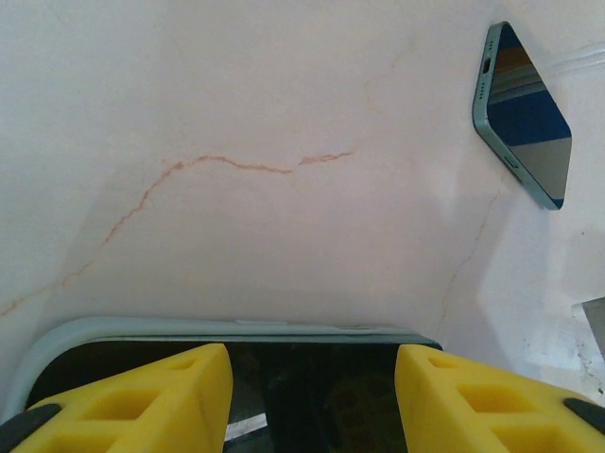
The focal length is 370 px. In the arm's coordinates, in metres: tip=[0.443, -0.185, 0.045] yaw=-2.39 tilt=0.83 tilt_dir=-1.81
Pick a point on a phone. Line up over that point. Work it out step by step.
Phone: pixel (517, 118)
Going straight down, the gripper lands at: (271, 348)
Gap right in the picture: about 0.192 m
Gap up in the picture: about 0.096 m
Picture right, in the arm's axes = (cos(yaw), sin(yaw)) = (cos(-2.39), sin(-2.39)) = (-0.731, -0.683)
Picture up, in the arm's axes = (-sin(yaw), cos(yaw)) = (0.683, -0.731)
Move = gap right * picture right + gap up * picture up = 0.192 * (-0.731, -0.683) + 0.096 * (0.683, -0.731) = (-0.075, -0.201) m
New position = tip + move = (0.443, -0.185) + (-0.075, -0.201) = (0.368, -0.386) m
Length of the move = sqrt((-0.075)^2 + (-0.201)^2) = 0.215 m
Lined up before moving (within 0.02 m)? 0.215 >= 0.02, so no
